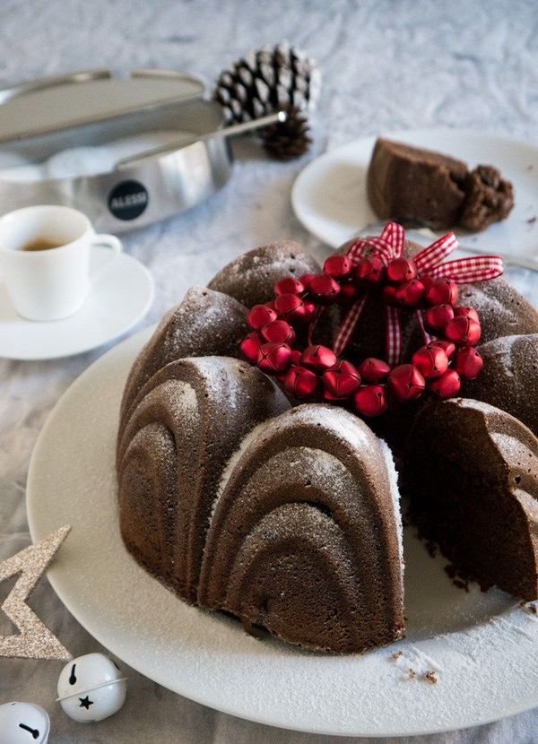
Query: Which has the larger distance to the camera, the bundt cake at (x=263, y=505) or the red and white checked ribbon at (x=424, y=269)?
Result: red and white checked ribbon
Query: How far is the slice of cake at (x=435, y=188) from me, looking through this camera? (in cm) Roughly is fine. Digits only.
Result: 86
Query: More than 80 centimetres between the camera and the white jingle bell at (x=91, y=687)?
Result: nope
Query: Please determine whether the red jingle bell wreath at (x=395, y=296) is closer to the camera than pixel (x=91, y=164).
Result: yep
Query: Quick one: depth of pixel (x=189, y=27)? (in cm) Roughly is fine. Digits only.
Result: 121
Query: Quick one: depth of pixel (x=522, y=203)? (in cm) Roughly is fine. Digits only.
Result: 88
